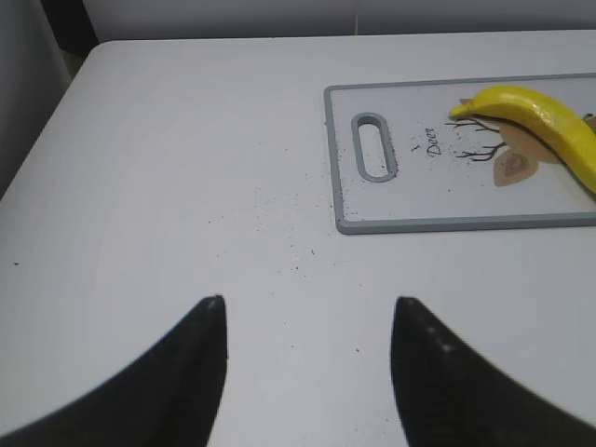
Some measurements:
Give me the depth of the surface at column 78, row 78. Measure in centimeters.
Looks like 61.2 cm.
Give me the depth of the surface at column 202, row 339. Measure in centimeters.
Looks like 9.5 cm.
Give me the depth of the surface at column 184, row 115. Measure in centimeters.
Looks like 55.4 cm.
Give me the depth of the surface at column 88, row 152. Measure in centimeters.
Looks like 51.5 cm.
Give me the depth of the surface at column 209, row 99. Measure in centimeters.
Looks like 57.3 cm.
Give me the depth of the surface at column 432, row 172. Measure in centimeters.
Looks like 46.9 cm.
